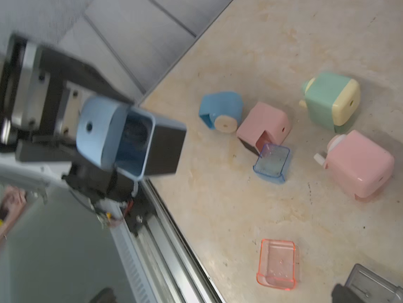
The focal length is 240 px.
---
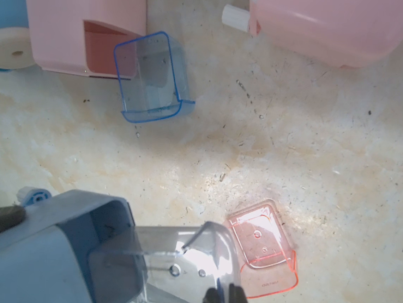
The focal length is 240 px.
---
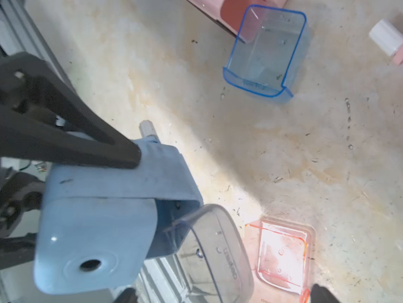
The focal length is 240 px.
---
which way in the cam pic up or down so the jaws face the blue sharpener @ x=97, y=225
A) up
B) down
A)

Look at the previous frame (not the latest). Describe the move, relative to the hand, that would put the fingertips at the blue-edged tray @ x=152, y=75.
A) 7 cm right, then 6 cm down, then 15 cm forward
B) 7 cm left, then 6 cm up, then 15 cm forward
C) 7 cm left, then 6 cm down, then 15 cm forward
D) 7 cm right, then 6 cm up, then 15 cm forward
B)

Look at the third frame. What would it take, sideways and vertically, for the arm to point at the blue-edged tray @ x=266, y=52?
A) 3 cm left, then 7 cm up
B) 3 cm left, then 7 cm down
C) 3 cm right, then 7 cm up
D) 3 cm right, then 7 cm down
C)

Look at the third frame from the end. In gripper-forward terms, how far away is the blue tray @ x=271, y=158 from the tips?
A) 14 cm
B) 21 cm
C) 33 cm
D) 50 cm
C)

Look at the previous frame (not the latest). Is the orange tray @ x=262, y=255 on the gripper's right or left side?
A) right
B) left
A)

